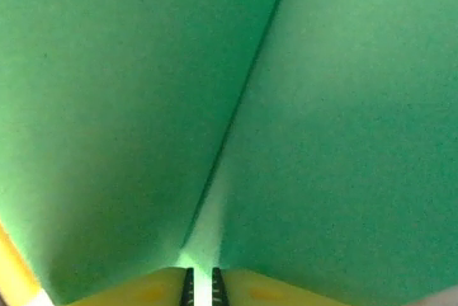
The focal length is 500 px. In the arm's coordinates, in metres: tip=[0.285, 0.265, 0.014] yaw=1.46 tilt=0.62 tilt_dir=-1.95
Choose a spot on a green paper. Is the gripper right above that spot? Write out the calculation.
Green paper: pixel (80, 66)
Spot straight below the gripper: (221, 274)
Offset right in the image ≈ -0.004 m
Offset up in the image ≈ 0.047 m
Image right, in the arm's axes = (cos(yaw), sin(yaw)) = (cos(1.46), sin(1.46)) = (0.111, 0.994)
Image up, in the arm's axes = (-sin(yaw), cos(yaw)) = (-0.994, 0.111)
Move = offset right * image right + offset up * image up = -0.004 * (0.111, 0.994) + 0.047 * (-0.994, 0.111) = (-0.047, 0.001) m
Target = tip + move = (0.285, 0.265) + (-0.047, 0.001) = (0.238, 0.266) m
Length of the move = sqrt((-0.047)^2 + 0.001^2) = 0.047 m
Lined up (within 0.02 m)? 0.047 >= 0.02, so no
